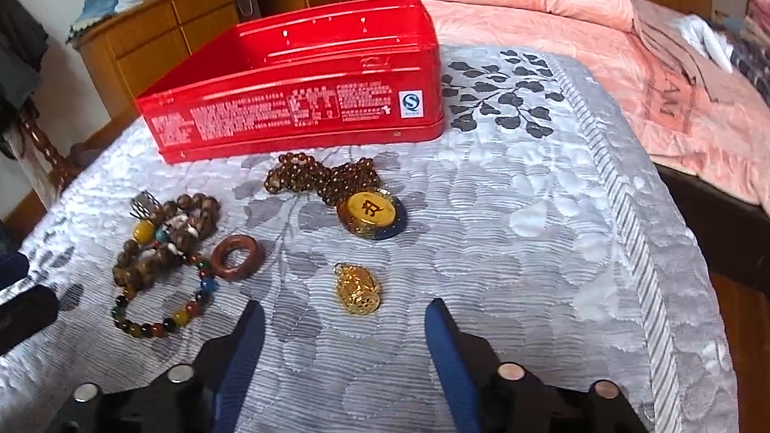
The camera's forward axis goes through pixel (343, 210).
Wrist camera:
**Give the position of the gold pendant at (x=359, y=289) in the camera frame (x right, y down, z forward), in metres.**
(0.006, 0.032, 0.152)

